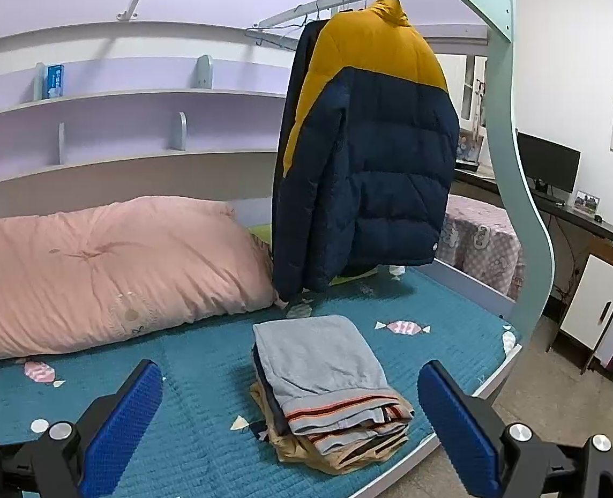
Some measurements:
Distance from camera to pixel (x=269, y=35) minus distance to pixel (x=415, y=136): what is it (cm)? Round it. 40
Camera-to-pixel (x=229, y=103) range (cm)? Round it. 122
Is the distance from the camera to pixel (x=559, y=249) smaller than the distance from the camera to pixel (x=378, y=138)? Write 1 for yes and 0 for no. 0
